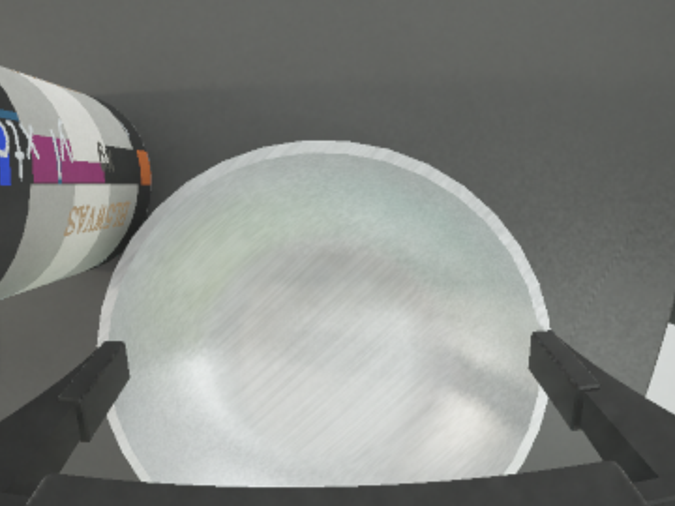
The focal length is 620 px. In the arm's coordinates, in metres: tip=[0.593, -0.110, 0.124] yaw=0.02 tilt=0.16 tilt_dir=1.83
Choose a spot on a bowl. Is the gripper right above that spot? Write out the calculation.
Bowl: at (325, 327)
Spot straight below the gripper: (331, 334)
Gap right in the image ≈ -0.002 m
Gap up in the image ≈ 0.002 m
Image right, in the arm's axes = (cos(yaw), sin(yaw)) = (cos(0.02), sin(0.02)) = (1.000, 0.020)
Image up, in the arm's axes = (-sin(yaw), cos(yaw)) = (-0.020, 1.000)
Move = gap right · image right + gap up · image up = -0.002 · (1.000, 0.020) + 0.002 · (-0.020, 1.000) = (-0.002, 0.002) m
New position = tip + move = (0.593, -0.110) + (-0.002, 0.002) = (0.591, -0.108) m
Length of the move = √((-0.002)² + 0.002²) = 0.003 m
Lined up (within 0.02 m)? 0.003 < 0.02, so yes
